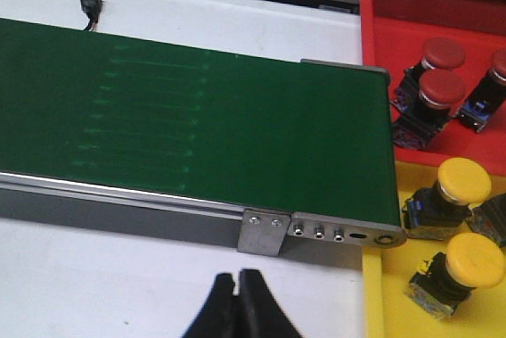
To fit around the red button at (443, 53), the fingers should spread 36 mm.
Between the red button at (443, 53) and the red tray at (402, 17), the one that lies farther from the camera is the red tray.
